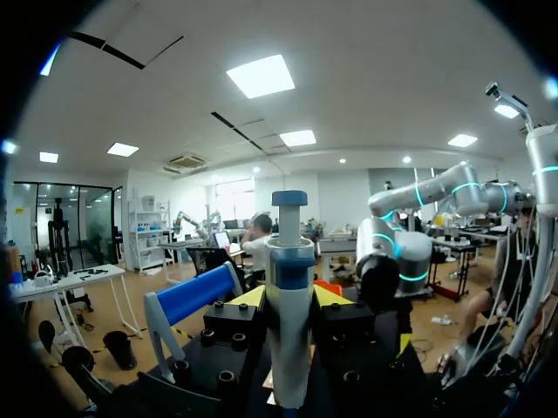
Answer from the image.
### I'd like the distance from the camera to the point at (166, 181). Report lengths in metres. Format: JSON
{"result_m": 4.542}

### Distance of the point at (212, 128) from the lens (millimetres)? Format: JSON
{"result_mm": 2560}

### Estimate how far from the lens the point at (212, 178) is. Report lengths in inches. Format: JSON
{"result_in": 211.8}

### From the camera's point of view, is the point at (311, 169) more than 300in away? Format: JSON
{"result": false}

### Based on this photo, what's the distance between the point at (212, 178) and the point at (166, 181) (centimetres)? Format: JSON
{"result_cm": 146.4}

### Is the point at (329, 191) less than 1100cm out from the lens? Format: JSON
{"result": true}

